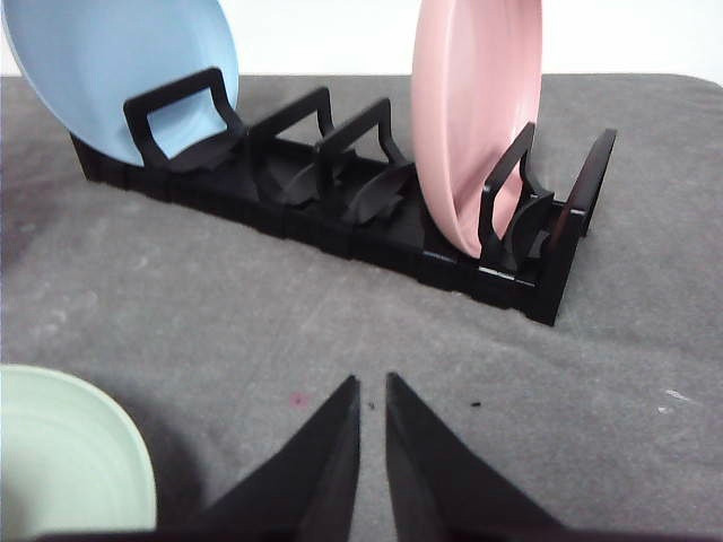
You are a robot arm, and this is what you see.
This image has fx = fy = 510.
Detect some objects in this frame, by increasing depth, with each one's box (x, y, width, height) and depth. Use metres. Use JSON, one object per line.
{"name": "pink plate", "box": [411, 0, 131, 257], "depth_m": 0.343}
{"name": "light blue plate", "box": [2, 0, 236, 165], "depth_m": 0.395}
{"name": "black dish rack", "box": [71, 68, 545, 257], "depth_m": 0.402}

